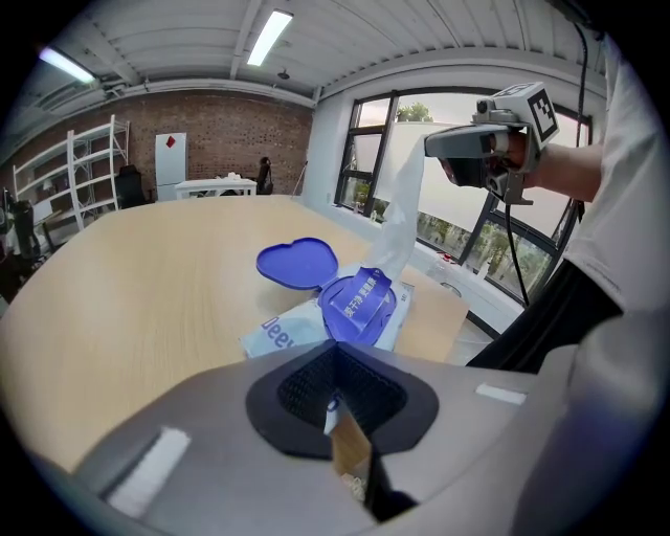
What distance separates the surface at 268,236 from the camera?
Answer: Looks like 0.39 m.
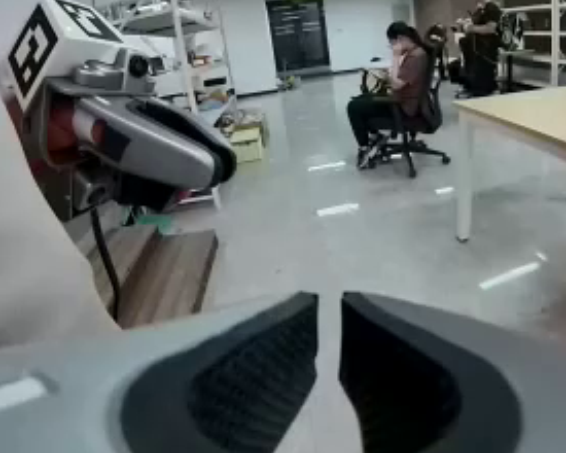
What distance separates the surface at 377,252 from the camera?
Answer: Looks like 1.73 m.
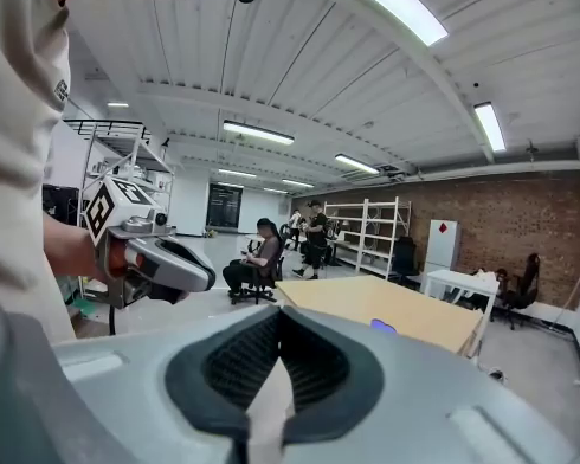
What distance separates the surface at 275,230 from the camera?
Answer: Looks like 2.24 m.
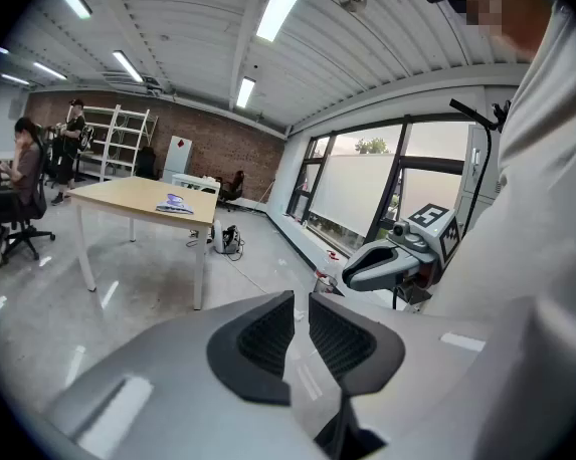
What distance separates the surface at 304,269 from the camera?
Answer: Looks like 2.42 m.
